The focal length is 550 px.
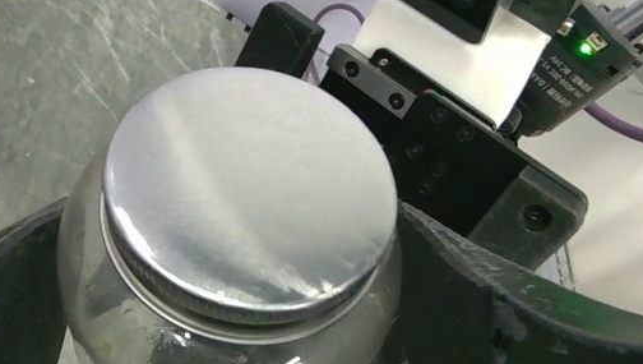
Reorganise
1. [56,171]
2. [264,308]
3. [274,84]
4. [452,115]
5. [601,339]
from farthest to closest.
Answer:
[56,171] > [452,115] > [274,84] > [264,308] > [601,339]

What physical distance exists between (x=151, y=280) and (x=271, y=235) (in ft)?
0.07

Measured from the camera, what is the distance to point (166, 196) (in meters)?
0.09

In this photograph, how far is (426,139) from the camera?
186mm

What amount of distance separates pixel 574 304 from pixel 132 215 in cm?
6.8

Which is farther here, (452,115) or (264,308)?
(452,115)

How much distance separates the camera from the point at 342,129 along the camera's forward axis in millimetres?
107

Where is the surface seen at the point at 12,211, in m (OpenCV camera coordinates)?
(-0.243, 0.024, 0.408)

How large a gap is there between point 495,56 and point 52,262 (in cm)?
14.9

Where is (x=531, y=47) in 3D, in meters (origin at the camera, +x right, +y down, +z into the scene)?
(0.067, -0.044, 0.184)

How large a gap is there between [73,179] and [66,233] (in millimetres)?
384

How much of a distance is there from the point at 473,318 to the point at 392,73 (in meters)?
0.12

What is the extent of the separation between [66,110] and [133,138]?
1.443 ft

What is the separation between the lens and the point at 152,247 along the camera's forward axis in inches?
3.32

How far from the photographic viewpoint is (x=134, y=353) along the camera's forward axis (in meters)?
0.10

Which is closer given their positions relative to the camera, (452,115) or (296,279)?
(296,279)

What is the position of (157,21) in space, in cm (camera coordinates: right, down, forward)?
(-19.1, -18.7, 61.3)

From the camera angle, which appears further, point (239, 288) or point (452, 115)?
point (452, 115)

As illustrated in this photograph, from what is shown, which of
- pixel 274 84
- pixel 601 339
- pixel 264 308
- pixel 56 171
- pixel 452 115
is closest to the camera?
pixel 601 339

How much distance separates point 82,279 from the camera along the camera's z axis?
0.10 meters

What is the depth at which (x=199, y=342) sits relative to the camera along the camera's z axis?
0.09 m

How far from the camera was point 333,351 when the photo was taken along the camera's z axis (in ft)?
0.34

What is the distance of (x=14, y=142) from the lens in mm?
435
